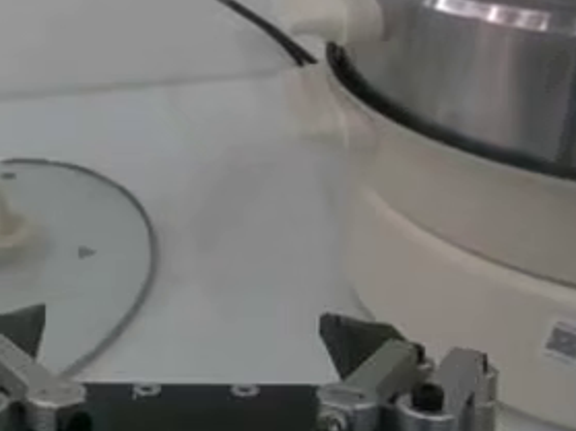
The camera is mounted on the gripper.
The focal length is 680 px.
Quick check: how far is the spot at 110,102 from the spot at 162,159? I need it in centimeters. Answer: 12.7cm
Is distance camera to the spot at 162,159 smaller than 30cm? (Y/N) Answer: N
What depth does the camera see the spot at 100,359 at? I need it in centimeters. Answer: 40.3cm
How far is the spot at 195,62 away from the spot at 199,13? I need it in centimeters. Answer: 5.4cm
